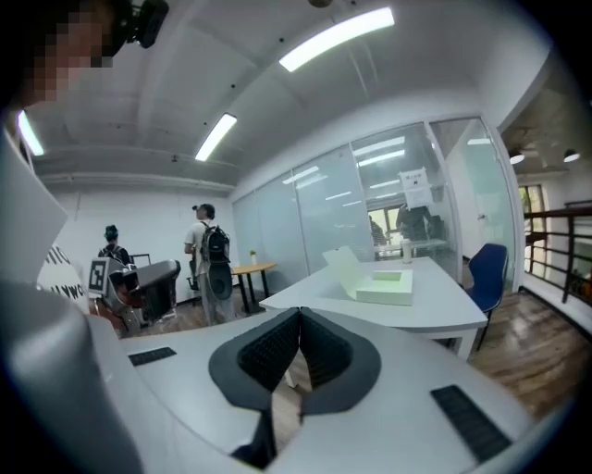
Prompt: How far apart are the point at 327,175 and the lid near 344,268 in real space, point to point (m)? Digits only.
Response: 1.68

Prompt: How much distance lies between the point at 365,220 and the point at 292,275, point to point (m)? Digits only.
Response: 1.58

